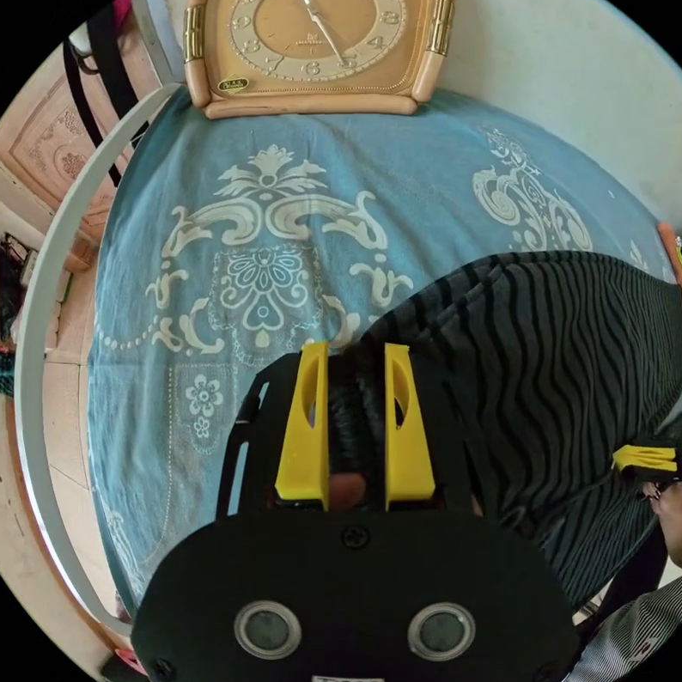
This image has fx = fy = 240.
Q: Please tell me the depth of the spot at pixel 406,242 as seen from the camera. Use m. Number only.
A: 0.258
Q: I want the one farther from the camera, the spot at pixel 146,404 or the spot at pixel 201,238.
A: spot at pixel 201,238
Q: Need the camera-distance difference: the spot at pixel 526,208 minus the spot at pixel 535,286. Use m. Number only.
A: 0.079
